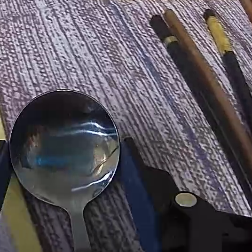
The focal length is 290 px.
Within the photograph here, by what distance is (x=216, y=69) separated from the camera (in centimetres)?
16.9

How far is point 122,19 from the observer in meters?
0.17

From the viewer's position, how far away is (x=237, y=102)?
161 millimetres

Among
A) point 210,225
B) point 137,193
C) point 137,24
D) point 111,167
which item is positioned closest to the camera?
point 210,225

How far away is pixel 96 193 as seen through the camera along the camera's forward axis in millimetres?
118

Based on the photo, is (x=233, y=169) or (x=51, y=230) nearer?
(x=51, y=230)

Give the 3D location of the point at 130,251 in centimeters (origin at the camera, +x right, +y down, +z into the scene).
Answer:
(0.4, 5.4, 11.6)

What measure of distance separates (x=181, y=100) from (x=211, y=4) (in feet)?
0.31

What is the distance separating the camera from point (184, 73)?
0.529 ft

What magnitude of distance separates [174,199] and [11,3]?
15.4 centimetres

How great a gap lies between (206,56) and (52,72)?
9.4 centimetres

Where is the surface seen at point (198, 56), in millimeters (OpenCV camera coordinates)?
(45, -40, 167)

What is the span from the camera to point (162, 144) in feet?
0.46

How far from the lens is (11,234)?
0.11 metres

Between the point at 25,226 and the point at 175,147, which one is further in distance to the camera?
the point at 175,147

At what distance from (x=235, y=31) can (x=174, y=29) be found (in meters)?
0.05

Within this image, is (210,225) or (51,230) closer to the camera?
(210,225)

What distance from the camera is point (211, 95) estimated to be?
15.7 centimetres

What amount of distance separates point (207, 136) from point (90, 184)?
0.07 metres

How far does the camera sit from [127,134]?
0.455 feet

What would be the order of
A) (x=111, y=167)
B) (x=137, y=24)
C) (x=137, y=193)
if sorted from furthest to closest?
(x=137, y=24), (x=111, y=167), (x=137, y=193)

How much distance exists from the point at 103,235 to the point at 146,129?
0.179ft

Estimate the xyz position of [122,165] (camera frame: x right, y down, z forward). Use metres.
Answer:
(-0.001, 0.016, 0.116)
